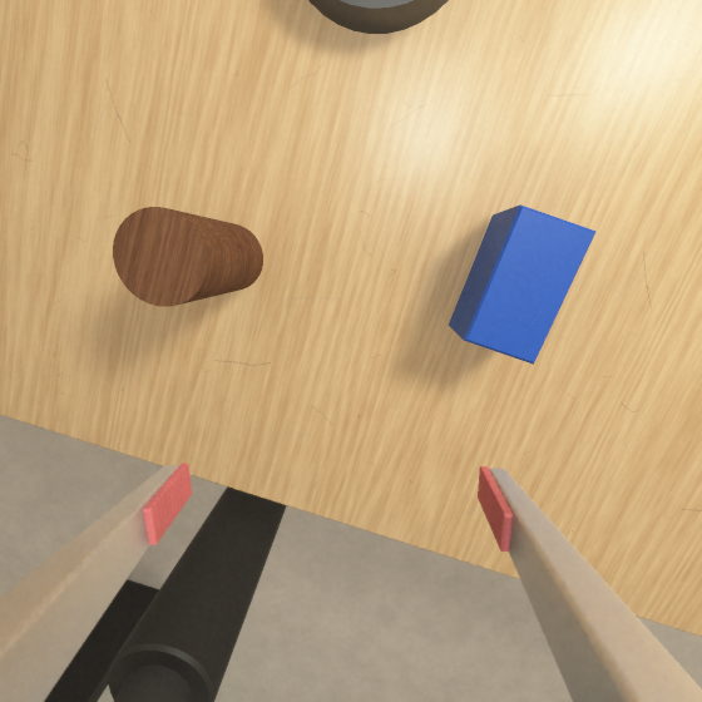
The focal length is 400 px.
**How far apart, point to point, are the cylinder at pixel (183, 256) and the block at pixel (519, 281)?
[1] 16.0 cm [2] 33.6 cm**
[1]

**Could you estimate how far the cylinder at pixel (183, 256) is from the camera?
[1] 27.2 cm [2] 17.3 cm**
[2]

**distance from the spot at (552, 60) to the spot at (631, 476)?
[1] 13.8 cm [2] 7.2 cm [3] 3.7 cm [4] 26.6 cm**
[4]

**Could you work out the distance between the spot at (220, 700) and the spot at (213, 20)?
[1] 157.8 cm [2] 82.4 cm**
[1]

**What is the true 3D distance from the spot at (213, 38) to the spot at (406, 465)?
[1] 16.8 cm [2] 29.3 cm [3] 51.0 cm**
[2]

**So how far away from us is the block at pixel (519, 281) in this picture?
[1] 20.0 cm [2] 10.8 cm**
[1]

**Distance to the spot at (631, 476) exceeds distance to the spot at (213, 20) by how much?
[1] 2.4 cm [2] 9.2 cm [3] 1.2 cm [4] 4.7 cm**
[4]

